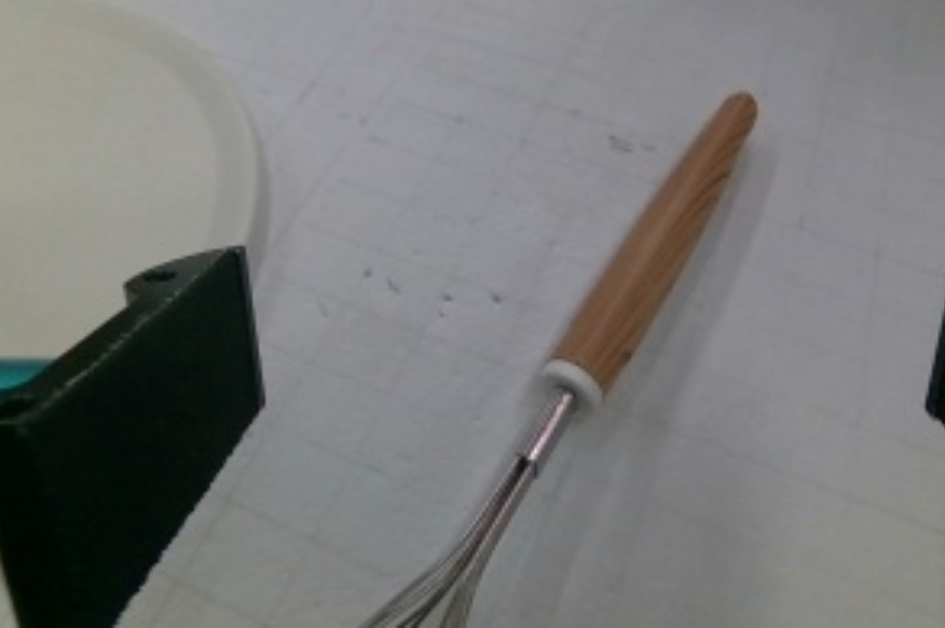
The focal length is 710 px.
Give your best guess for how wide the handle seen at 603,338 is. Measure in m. 0.017 m
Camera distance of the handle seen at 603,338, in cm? 17.5 cm
